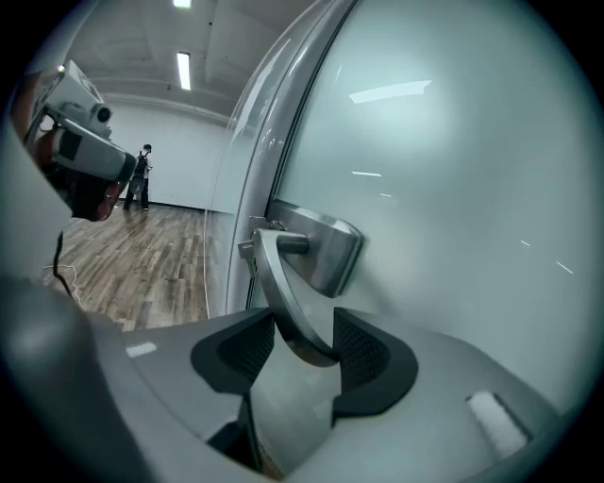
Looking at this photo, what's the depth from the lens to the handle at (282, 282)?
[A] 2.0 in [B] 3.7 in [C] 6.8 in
[B]

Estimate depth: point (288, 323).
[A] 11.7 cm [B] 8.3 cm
[B]

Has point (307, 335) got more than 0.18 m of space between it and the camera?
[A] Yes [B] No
[B]

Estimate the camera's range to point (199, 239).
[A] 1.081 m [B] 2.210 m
[B]

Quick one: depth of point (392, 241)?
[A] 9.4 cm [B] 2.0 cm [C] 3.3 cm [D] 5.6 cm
[A]

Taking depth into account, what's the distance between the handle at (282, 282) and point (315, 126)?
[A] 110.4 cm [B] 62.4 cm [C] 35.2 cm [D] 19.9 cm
[D]

